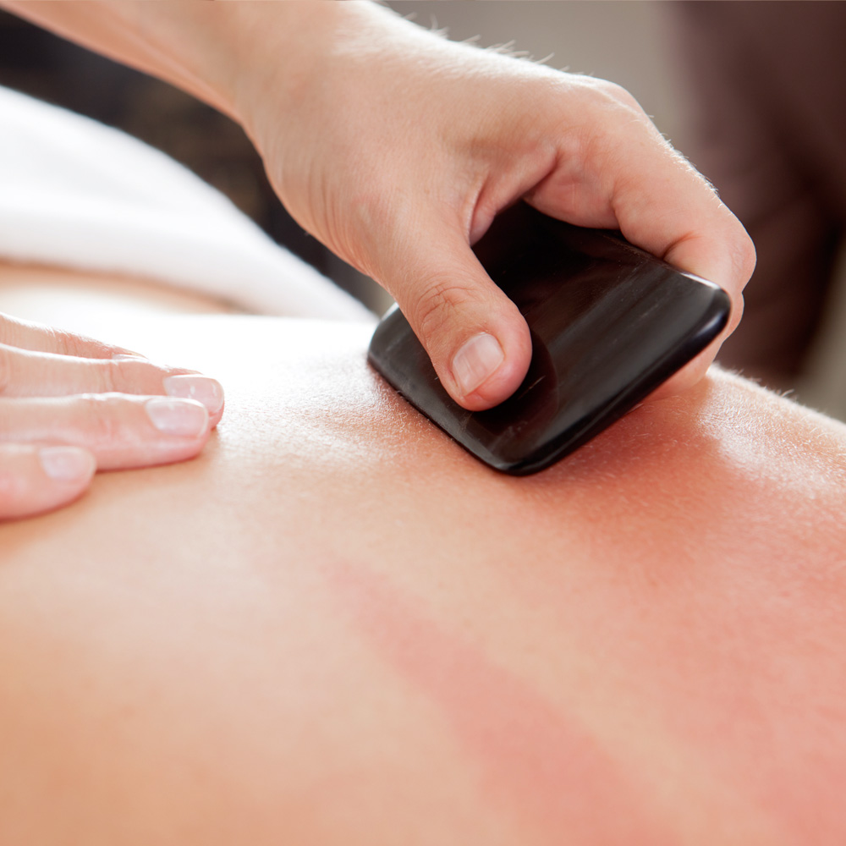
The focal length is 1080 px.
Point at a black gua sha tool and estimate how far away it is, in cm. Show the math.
Location: (574, 339)
Edges: (414, 405), (705, 281)
Span in pixels = sqrt((705 - 414)**2 + (405 - 281)**2) = 316 px
Physical span ~ 7.8 cm
Distance from the camera = focal length * physical span / span in pixels = 1080 * 7.8 / 316 = 26.7 cm
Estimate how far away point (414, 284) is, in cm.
30.2
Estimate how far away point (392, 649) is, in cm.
21.8
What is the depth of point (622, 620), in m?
0.226
